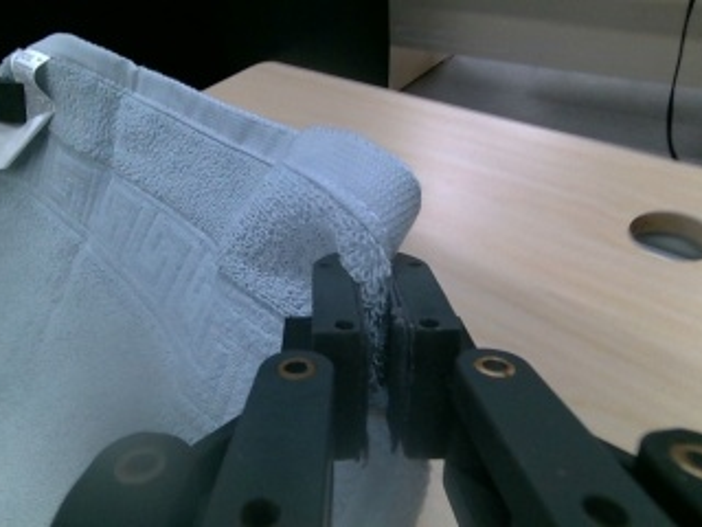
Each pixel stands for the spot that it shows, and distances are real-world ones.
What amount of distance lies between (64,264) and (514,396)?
243 mm

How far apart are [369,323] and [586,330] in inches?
8.99

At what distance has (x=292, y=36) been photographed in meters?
1.164

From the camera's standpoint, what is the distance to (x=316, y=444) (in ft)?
0.177

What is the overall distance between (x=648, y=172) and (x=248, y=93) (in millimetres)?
444

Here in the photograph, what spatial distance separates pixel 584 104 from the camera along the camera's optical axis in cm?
173.2

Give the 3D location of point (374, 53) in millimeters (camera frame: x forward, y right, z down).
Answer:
(1350, 64, -592)

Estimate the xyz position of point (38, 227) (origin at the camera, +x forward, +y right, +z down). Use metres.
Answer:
(0.253, -0.173, -0.020)

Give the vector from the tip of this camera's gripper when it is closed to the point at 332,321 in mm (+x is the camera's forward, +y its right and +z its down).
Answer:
(-32, -6, 3)

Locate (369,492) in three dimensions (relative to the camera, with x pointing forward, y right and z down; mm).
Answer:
(88, 3, 42)

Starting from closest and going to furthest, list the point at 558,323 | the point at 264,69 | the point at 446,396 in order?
the point at 446,396 < the point at 558,323 < the point at 264,69

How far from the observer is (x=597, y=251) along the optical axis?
12.63 inches

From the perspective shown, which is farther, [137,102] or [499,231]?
[499,231]

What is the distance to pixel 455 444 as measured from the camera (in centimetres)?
7.7

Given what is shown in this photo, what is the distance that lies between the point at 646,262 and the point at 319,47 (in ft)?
3.624

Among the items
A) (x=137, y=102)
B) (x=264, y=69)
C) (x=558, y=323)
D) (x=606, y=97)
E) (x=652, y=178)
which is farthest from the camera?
(x=606, y=97)

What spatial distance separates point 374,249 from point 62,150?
225 mm

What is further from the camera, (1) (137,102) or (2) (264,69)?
(2) (264,69)

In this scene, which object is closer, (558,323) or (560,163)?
(558,323)

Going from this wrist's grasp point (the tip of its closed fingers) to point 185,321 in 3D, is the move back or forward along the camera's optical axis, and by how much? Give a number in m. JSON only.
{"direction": "forward", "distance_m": 0.063}

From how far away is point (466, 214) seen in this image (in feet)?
1.203

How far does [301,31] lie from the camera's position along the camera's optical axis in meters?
1.174

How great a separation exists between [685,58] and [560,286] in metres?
1.268

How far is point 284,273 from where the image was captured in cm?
13.4

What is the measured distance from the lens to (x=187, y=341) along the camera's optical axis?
0.173 meters

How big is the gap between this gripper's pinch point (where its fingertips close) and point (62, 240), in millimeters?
203

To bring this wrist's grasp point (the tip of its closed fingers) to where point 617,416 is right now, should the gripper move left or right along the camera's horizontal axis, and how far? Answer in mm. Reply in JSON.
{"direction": "right", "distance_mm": 128}
